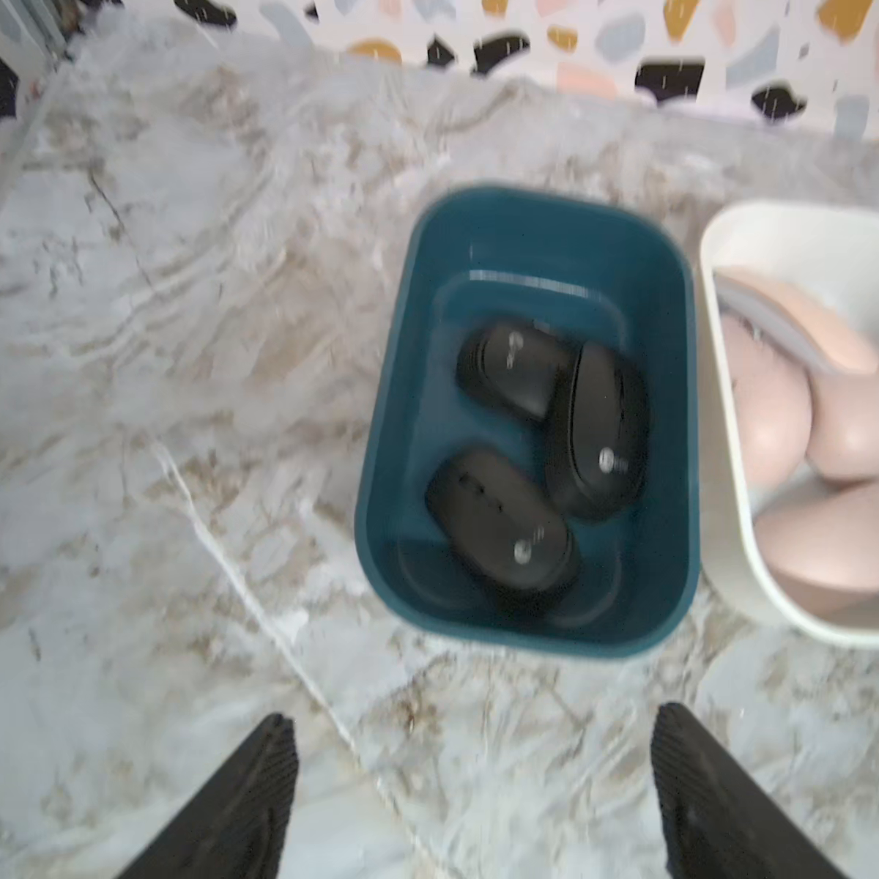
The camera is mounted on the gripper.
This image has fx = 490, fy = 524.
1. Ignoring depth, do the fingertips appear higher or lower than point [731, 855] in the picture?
higher
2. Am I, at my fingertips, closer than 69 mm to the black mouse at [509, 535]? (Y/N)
N
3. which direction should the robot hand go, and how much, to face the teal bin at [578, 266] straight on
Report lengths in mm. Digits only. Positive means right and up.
[76, 46]
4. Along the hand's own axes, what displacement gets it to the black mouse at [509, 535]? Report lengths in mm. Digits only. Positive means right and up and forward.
[24, -64, 153]
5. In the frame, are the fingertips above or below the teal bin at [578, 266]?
below
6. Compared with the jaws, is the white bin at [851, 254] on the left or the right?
right
